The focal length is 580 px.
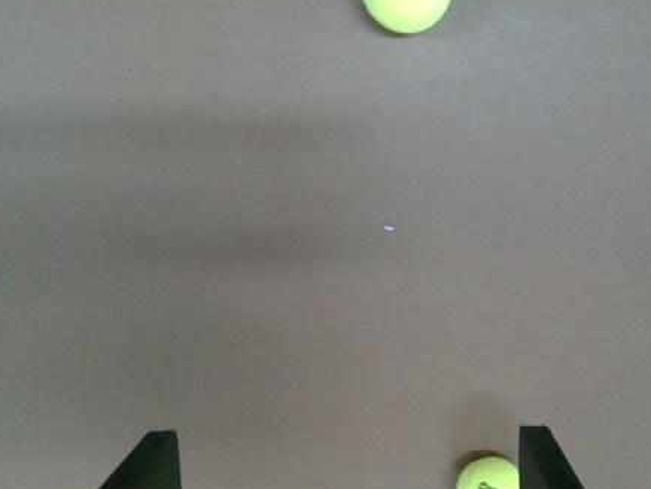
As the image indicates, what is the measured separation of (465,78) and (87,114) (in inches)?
12.62

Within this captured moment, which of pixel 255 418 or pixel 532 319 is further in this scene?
pixel 255 418

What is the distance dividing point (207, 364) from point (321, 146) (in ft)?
0.761

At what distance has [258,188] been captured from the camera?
51.2 centimetres

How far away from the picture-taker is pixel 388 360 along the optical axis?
54.8 centimetres

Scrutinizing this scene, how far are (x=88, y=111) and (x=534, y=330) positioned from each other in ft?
1.449

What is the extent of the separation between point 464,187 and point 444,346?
0.153 m

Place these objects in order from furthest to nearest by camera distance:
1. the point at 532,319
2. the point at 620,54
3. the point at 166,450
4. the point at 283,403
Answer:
the point at 283,403, the point at 532,319, the point at 620,54, the point at 166,450

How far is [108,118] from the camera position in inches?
19.84

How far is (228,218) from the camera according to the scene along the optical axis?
52.1cm

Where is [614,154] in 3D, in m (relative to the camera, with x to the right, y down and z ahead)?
(0.255, -0.080, 0.482)

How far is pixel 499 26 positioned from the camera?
461 millimetres

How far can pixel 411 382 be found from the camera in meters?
0.553

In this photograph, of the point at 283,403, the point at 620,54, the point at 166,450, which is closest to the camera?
the point at 166,450

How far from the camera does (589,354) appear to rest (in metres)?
0.535

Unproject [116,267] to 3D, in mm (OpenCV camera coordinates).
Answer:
(-186, 20, 540)

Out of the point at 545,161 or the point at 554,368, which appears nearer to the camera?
the point at 545,161

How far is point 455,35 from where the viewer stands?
1.528 ft

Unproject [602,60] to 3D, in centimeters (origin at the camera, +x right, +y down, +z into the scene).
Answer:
(23.5, -15.7, 46.2)

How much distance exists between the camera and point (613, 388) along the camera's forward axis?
0.543 m

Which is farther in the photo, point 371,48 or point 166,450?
point 371,48

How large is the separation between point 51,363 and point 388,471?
33.9 cm

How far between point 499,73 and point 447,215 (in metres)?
0.130
